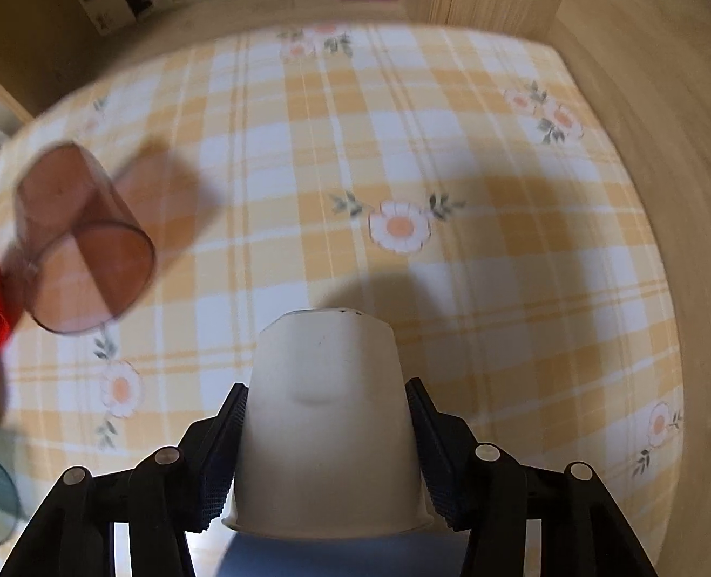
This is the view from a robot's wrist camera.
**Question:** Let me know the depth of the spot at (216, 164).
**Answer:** 17.3 cm, roughly.

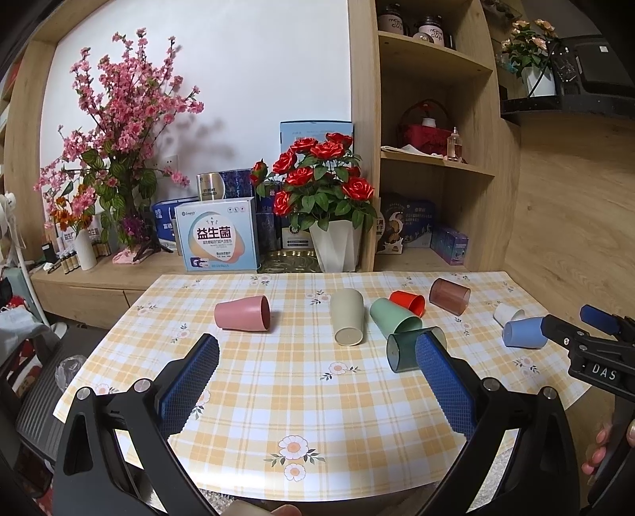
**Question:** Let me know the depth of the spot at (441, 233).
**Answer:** 88.7 cm, roughly.

